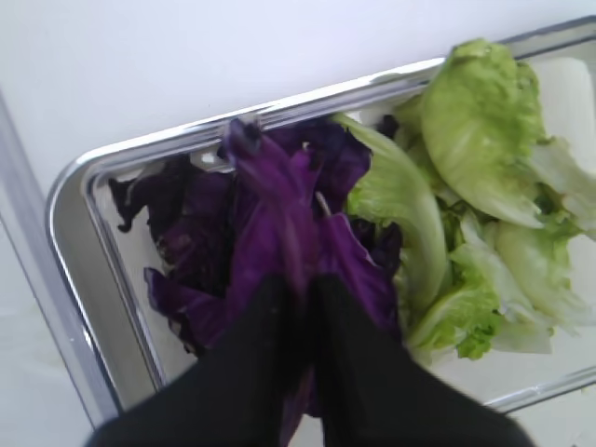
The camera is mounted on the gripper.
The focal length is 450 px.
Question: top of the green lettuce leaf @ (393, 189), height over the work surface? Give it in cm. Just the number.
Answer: 3.9

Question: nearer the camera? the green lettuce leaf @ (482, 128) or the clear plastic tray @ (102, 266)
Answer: green lettuce leaf

